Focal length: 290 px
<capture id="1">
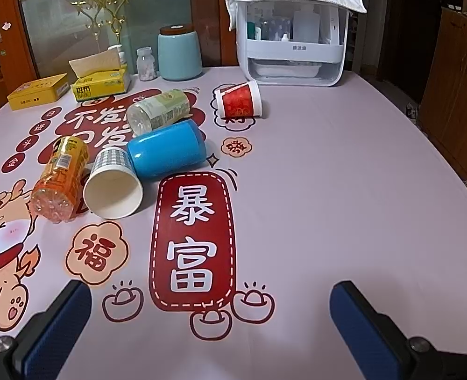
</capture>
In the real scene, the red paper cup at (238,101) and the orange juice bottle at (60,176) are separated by 32 centimeters, point to point.
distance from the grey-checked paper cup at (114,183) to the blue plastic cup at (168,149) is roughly 9 centimeters
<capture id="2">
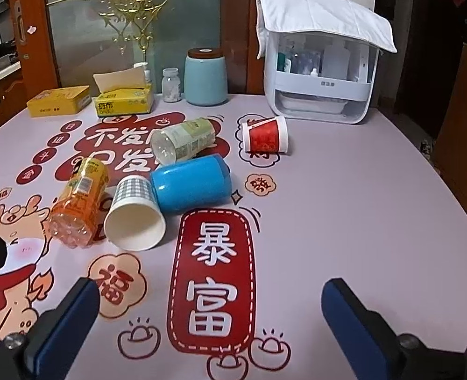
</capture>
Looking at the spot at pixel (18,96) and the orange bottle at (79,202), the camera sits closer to the orange bottle at (79,202).
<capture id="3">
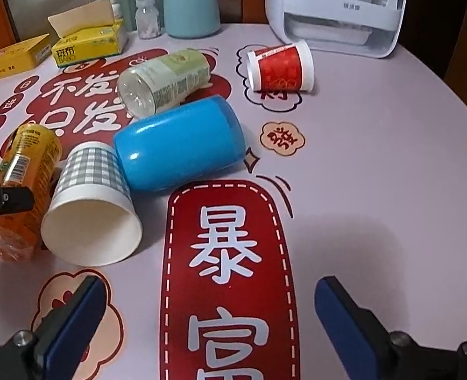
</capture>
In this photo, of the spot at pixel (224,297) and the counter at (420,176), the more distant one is the counter at (420,176).
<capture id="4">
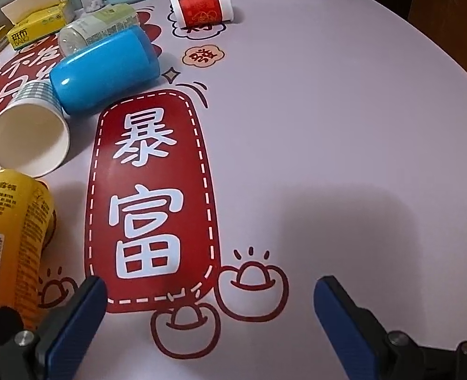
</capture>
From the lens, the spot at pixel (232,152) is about 22 centimeters away.
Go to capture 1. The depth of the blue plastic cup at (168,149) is 37 centimeters.
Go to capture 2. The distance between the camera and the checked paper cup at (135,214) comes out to 32 centimeters.
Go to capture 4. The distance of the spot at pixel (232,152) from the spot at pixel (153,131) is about 7 centimeters.
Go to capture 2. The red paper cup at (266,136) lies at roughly 49 centimeters from the camera.
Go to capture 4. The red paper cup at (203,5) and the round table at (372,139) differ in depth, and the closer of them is the round table.
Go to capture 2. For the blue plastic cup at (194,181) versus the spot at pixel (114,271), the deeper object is the blue plastic cup at (194,181).
